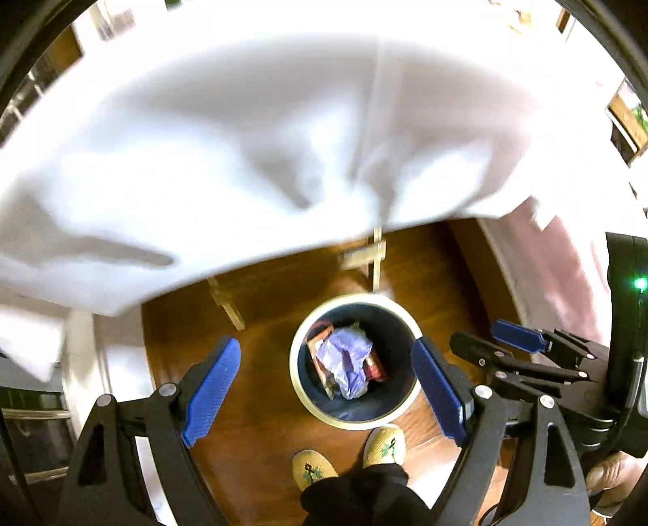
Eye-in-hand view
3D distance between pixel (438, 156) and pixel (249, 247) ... 11.9 centimetres
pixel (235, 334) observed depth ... 63.9 centimetres
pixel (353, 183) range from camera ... 11.9 centimetres
